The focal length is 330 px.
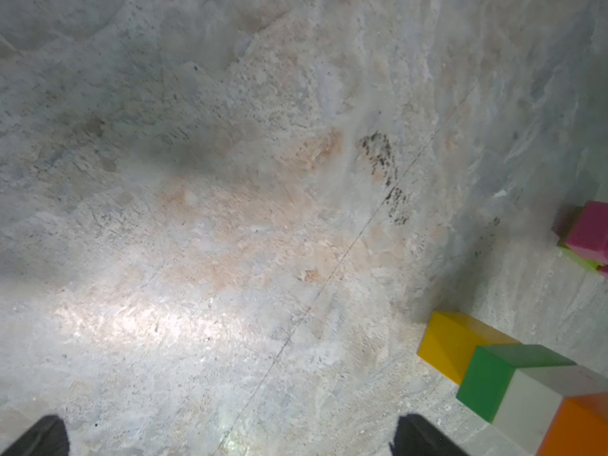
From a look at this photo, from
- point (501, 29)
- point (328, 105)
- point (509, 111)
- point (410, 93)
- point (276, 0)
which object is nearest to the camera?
point (276, 0)

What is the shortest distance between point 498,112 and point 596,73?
8.8cm

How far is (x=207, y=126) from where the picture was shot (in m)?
0.132

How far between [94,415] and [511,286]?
29.1 cm

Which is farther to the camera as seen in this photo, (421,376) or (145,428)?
(421,376)

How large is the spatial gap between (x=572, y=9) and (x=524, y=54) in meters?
0.040

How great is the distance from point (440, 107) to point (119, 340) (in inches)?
7.67

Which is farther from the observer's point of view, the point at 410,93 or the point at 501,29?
the point at 501,29

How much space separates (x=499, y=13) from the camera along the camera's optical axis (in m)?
0.204

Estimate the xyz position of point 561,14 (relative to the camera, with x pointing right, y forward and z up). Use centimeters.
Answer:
(14.0, 23.0, 11.3)

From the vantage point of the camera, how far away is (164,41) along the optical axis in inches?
4.52

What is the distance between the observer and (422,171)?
0.205 meters

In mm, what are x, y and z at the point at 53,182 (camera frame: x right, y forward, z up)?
(-89, 104, 16)

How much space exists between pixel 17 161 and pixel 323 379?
0.617 feet

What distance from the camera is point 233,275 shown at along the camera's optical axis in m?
0.155

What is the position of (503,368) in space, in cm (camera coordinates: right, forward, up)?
(9.9, 19.8, -6.8)

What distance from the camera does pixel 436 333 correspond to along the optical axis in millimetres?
243

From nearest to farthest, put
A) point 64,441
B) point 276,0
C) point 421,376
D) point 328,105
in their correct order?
point 64,441, point 276,0, point 328,105, point 421,376

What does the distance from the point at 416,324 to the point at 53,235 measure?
0.219m

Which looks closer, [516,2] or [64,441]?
[64,441]

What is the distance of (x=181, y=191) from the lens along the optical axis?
13.1cm

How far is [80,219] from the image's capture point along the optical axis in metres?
0.112

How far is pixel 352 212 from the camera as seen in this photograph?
7.31 inches
